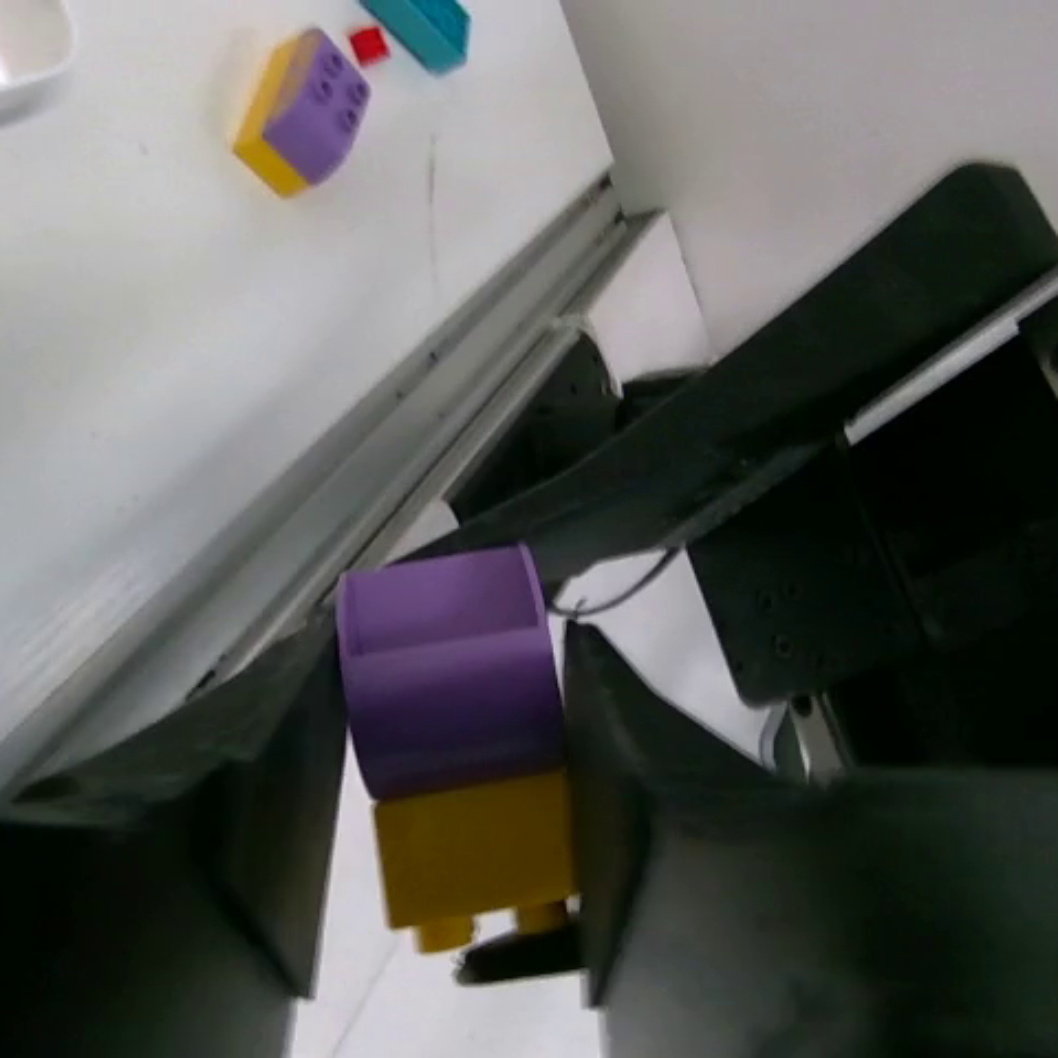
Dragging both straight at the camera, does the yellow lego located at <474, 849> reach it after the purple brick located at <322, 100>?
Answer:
no
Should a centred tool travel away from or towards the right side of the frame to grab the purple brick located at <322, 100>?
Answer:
away from
